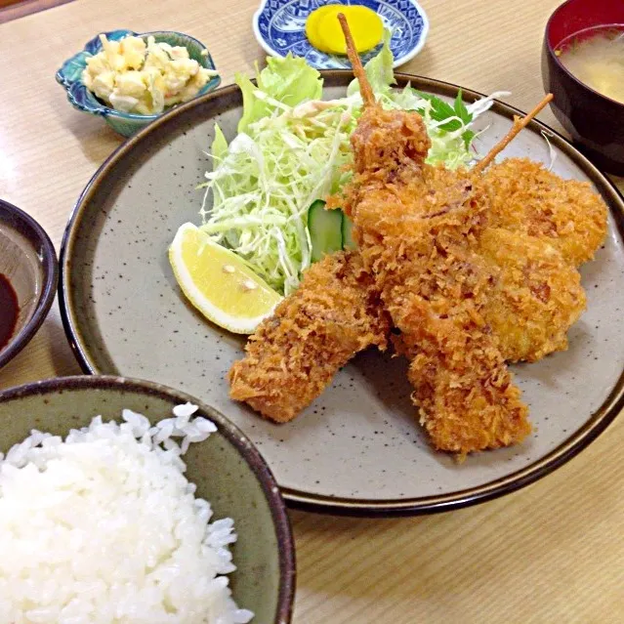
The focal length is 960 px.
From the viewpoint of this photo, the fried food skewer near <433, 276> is 0.39 m away.
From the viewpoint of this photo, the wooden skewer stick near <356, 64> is 0.42 m away.
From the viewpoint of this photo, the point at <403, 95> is 0.49 m away.
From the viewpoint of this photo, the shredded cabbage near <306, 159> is 0.47 m away.
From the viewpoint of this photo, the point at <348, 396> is 0.40 m away.
